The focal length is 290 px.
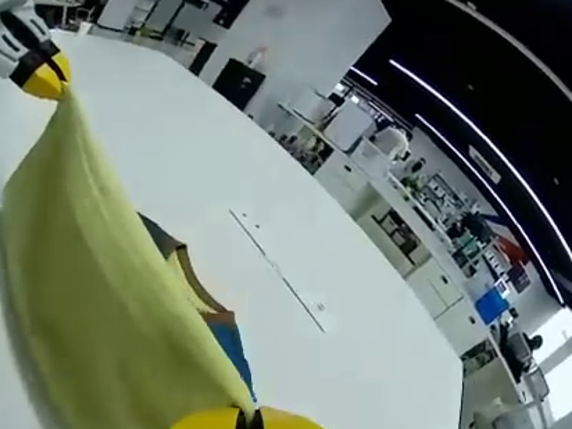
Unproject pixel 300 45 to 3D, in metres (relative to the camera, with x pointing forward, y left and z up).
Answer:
(2.534, -0.197, 1.670)

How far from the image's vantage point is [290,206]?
78.0 centimetres

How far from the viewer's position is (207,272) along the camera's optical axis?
0.39m

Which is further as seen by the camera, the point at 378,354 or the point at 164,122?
the point at 164,122

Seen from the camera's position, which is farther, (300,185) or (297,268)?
(300,185)

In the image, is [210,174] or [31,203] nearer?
[31,203]

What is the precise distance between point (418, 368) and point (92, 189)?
73.5cm

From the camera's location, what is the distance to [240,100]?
2.62 metres

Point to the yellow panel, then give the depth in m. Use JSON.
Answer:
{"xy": [97, 317], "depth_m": 0.136}

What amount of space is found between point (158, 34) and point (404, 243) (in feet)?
20.85

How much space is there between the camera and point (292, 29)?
2.49 metres

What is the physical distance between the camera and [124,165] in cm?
46.2

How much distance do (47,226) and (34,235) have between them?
2.7 centimetres

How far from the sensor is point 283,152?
1.19 meters

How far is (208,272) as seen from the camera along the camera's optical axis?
0.40 m

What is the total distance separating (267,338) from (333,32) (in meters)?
3.16

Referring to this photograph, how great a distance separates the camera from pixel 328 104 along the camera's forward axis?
262.9cm

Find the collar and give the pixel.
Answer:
[190,285]

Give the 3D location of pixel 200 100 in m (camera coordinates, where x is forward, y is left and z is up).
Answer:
(1.102, 0.326, 0.478)
